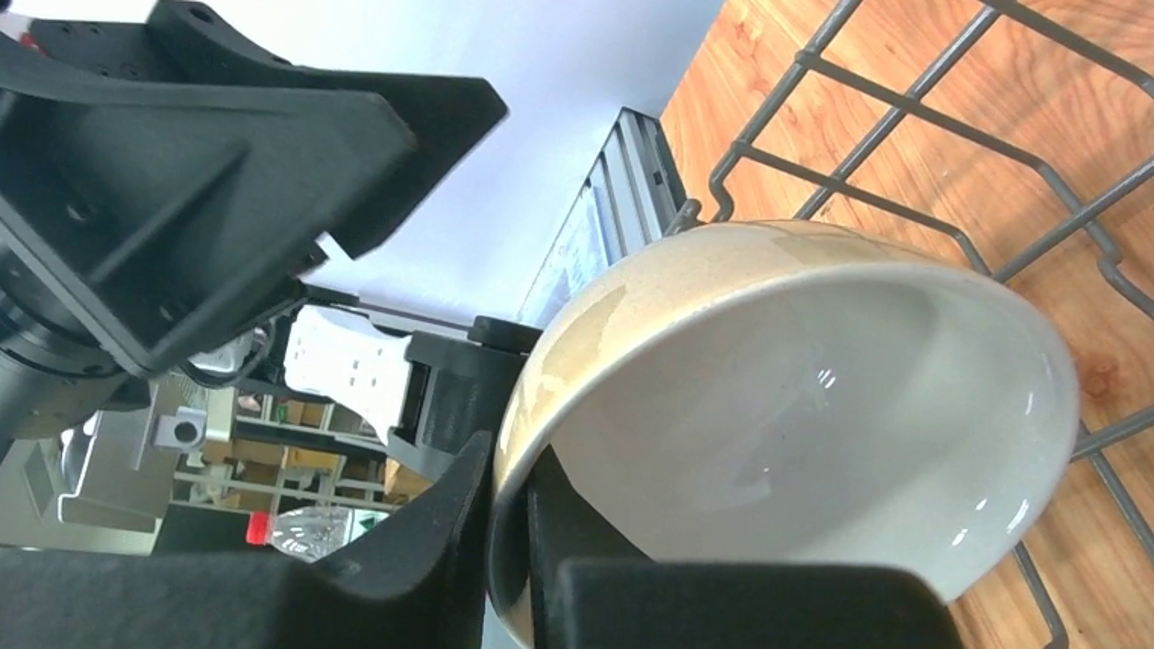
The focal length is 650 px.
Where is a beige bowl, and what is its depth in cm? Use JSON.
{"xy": [796, 395], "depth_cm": 17.6}
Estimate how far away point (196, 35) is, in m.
0.201
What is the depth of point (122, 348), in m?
0.152
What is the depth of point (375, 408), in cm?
35.7
